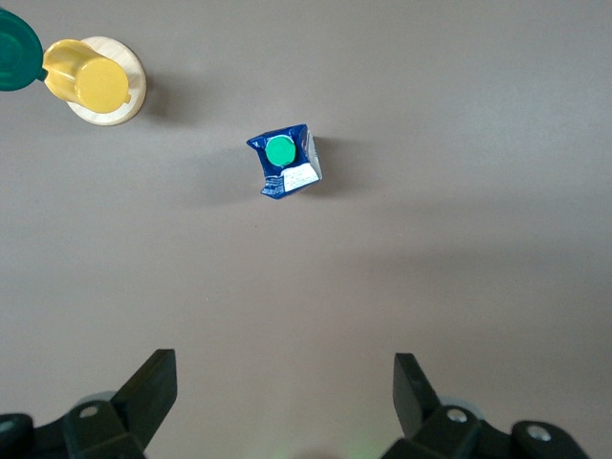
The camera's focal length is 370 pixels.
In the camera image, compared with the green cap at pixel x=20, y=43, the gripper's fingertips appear lower.
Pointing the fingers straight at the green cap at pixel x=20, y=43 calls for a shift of 265 millimetres to the left and 226 millimetres up.
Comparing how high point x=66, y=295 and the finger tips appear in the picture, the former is higher.
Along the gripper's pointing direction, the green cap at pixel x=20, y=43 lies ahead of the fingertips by 208 millimetres.
